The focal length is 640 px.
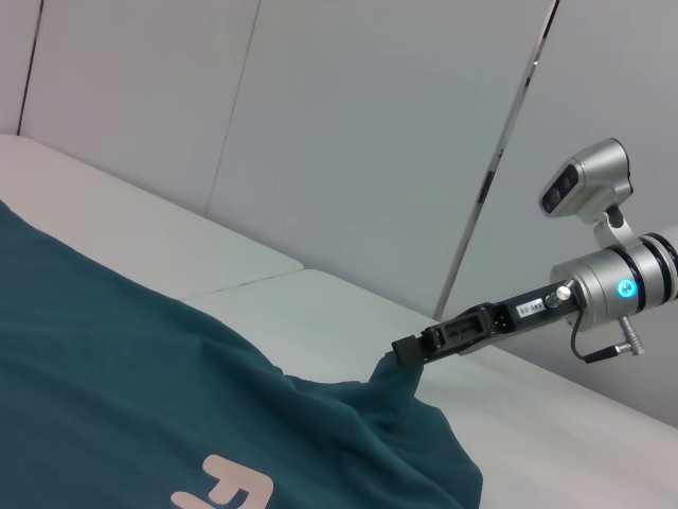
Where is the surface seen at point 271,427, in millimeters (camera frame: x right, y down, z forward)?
(-41, 115, 443)

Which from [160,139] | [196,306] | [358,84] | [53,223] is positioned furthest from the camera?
[160,139]

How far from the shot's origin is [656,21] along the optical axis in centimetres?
70.2

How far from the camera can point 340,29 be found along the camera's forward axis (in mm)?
845

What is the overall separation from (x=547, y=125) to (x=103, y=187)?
61.4 centimetres

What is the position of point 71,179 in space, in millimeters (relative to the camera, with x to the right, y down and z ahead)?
(-371, -113, 929)

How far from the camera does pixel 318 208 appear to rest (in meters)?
0.894

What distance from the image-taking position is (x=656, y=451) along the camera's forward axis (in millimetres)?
635

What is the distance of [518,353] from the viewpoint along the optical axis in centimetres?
80.7

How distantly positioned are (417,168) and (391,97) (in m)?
0.097

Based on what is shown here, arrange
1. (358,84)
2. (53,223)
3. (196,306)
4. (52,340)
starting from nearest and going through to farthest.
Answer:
(52,340) < (196,306) < (53,223) < (358,84)

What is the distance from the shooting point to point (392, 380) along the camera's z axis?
0.484 m

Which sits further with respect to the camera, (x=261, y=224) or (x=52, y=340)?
(x=261, y=224)

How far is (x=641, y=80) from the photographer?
71.5 cm

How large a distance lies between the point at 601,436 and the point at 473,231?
290 millimetres

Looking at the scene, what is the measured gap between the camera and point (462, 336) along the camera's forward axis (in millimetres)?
491

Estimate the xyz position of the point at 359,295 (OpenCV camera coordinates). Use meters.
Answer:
(0.036, 0.047, 0.834)

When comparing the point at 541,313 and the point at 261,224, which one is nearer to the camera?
the point at 541,313

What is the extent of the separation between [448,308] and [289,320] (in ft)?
0.844

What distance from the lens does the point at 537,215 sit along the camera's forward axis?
78.1 cm

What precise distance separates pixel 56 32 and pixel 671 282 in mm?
953

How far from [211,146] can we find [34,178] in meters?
0.242

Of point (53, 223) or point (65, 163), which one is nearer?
point (53, 223)
